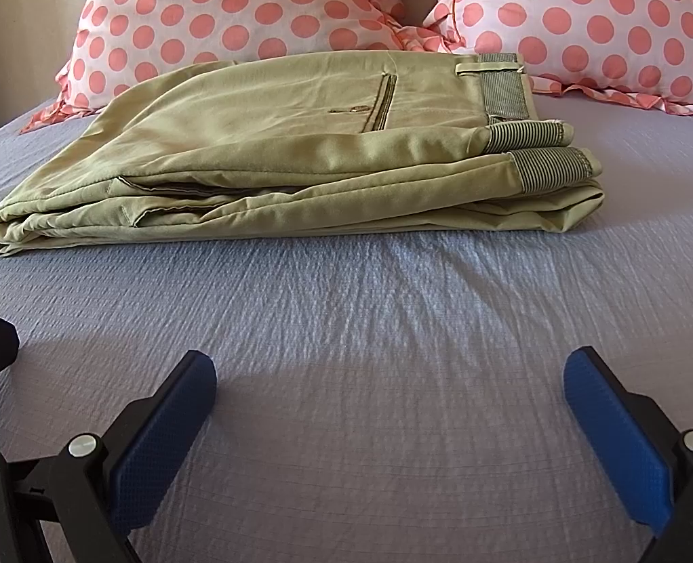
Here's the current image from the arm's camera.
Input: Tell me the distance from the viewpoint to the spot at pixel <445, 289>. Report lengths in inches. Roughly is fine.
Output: Approximately 6 inches.
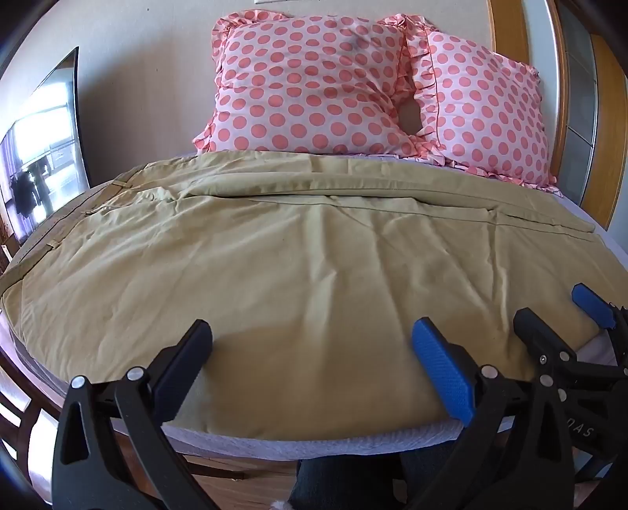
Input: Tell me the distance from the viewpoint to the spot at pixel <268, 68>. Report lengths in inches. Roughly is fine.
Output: Approximately 15 inches.
